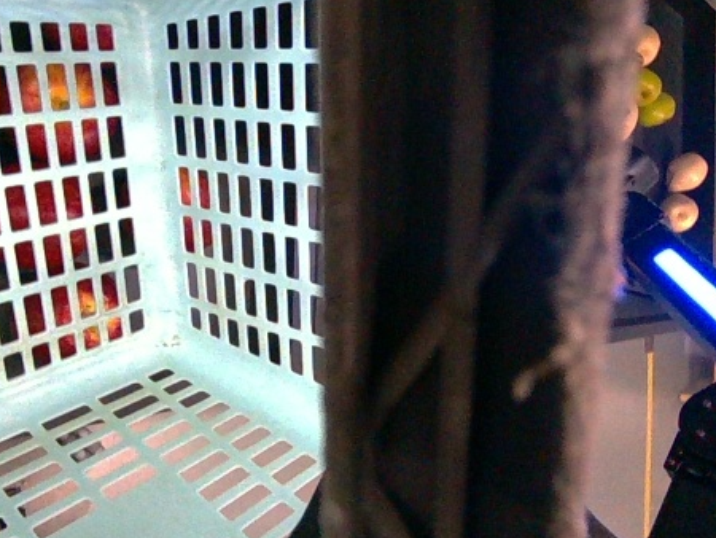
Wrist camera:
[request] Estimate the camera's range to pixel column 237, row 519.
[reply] 0.269 metres
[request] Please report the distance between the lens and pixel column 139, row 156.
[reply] 0.342 metres
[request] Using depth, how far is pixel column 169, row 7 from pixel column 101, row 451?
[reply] 0.217 metres
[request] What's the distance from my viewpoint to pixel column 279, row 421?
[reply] 0.326 metres
